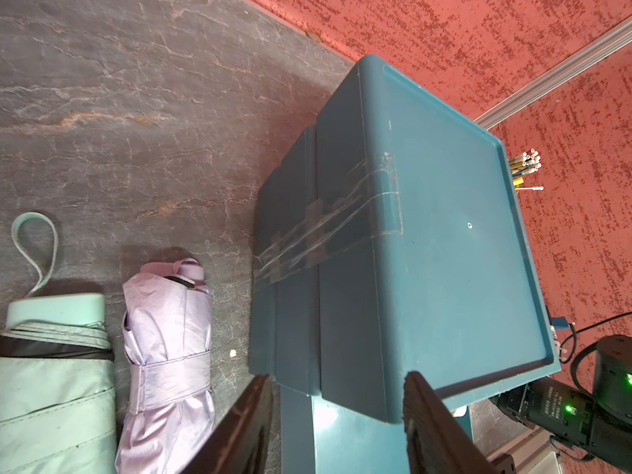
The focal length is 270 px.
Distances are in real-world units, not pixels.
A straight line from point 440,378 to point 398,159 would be 5 inches long.
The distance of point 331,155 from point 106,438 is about 10 inches.
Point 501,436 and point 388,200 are 23 inches apart.
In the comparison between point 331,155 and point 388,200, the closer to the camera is point 388,200.
